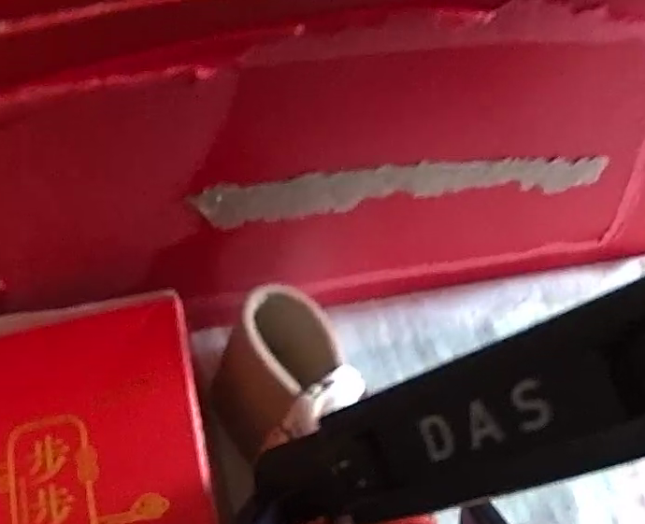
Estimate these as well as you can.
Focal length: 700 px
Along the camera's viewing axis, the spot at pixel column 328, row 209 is 193 mm out.
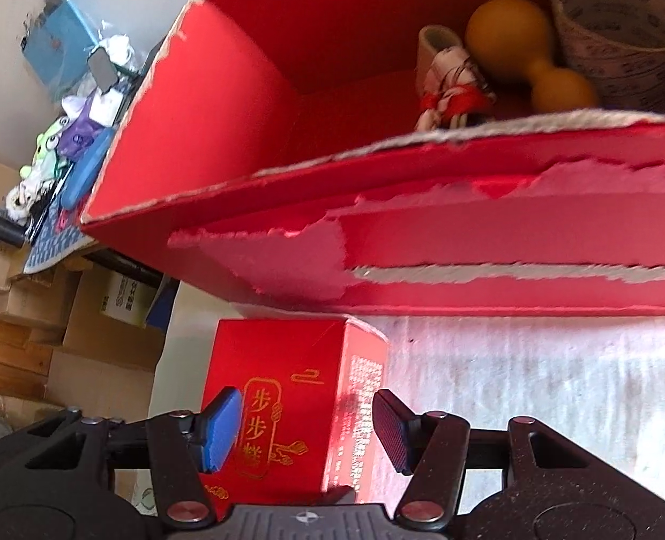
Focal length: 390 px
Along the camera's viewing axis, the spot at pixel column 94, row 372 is 1646 mm out.
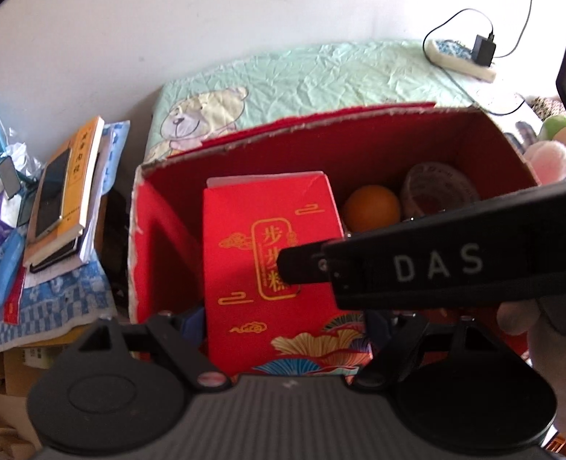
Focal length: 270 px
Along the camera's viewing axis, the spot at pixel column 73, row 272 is 302 mm out.
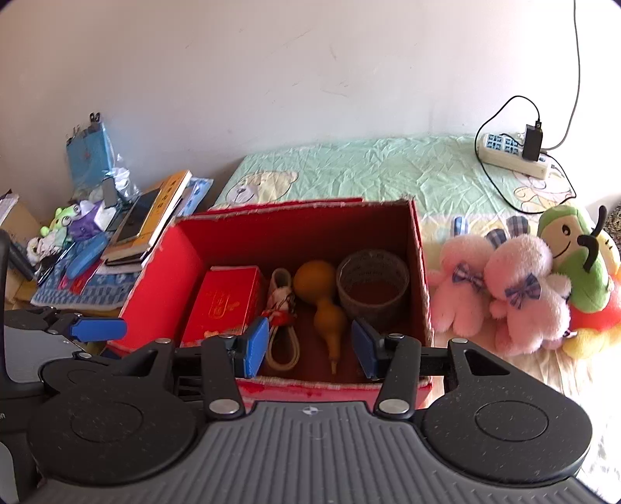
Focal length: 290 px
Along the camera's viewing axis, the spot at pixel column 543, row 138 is 531 mm out.
